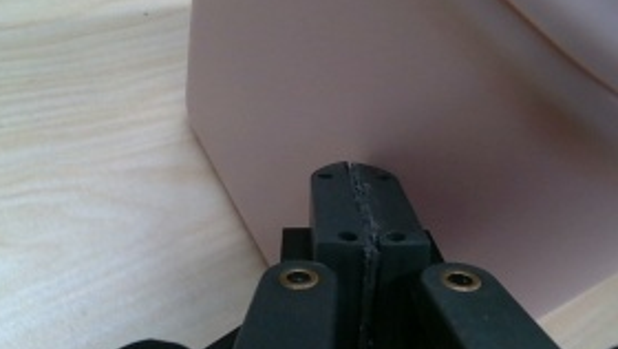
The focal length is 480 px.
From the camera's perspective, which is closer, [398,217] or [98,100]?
[398,217]

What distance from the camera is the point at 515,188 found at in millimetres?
78

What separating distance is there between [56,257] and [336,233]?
11.7cm

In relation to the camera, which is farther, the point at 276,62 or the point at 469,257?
the point at 276,62

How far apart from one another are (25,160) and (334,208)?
14.1 centimetres

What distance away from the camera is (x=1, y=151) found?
0.581 ft

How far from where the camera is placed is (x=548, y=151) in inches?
2.79

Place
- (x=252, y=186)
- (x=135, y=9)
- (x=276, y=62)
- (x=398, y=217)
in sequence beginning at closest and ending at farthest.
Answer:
(x=398, y=217) < (x=276, y=62) < (x=252, y=186) < (x=135, y=9)

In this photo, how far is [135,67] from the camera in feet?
0.729

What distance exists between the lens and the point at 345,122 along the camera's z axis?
0.107 m

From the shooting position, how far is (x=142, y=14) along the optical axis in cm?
24.8

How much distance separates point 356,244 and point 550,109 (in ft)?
0.117

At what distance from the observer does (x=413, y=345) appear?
0.262 feet

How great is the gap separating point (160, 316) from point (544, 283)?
11.6cm

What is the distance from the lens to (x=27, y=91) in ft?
0.648

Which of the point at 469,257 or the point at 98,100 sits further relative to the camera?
the point at 98,100

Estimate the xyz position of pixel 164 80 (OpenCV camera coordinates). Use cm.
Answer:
(-6.7, -4.3, 22.1)

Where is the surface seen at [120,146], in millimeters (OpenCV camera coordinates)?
(-75, -11, 192)

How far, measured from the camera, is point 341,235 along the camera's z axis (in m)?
0.083

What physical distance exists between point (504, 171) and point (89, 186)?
0.493 ft

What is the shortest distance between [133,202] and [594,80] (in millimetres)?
156

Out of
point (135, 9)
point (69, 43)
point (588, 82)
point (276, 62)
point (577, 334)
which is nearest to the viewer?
point (588, 82)

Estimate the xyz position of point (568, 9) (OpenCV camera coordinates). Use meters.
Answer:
(0.034, -0.021, 0.062)
